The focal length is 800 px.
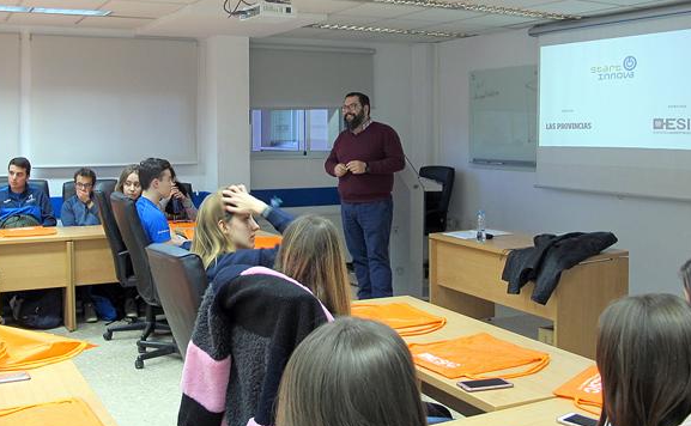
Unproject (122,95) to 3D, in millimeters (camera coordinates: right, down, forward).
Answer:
(-2049, -1085, 7311)

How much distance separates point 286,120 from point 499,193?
233cm

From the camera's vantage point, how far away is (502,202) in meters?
7.71

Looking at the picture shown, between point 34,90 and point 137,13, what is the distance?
136 cm

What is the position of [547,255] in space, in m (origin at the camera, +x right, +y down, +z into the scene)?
(1.10, 0.23, 4.34)

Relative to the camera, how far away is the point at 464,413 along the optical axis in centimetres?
281

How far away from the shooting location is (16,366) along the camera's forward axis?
2429 mm

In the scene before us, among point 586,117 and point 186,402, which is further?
point 586,117

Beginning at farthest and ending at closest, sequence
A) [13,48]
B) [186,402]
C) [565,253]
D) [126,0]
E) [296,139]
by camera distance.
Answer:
[296,139]
[13,48]
[126,0]
[565,253]
[186,402]

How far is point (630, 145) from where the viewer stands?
6237 mm

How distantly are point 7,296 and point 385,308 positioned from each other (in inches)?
149

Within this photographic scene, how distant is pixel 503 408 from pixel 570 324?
2.38m

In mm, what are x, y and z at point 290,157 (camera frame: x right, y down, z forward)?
(-569, -575, 8222)

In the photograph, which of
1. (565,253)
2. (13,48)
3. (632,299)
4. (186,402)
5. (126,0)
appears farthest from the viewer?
(13,48)

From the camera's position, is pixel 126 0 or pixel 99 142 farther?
pixel 99 142

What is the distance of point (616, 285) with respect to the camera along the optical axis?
14.7 ft

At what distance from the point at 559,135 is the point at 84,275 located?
13.3 ft

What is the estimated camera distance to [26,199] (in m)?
6.25

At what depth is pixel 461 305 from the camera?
17.9 feet

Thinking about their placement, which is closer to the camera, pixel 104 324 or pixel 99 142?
pixel 104 324

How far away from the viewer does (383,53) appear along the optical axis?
846 cm

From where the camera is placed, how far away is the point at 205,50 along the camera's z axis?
7.54 metres

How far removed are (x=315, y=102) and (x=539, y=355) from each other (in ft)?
19.4
